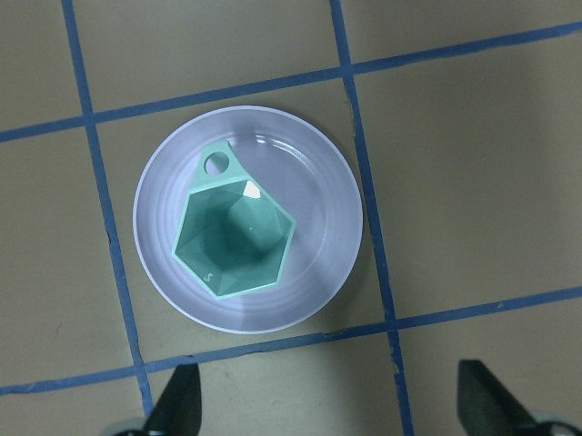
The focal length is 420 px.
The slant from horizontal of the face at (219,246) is 82°.
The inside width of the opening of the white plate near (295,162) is 193 mm.
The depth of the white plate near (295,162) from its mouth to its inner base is 22 mm.
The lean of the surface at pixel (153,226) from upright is 60°.
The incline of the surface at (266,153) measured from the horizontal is 7°.
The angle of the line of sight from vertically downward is 3°.
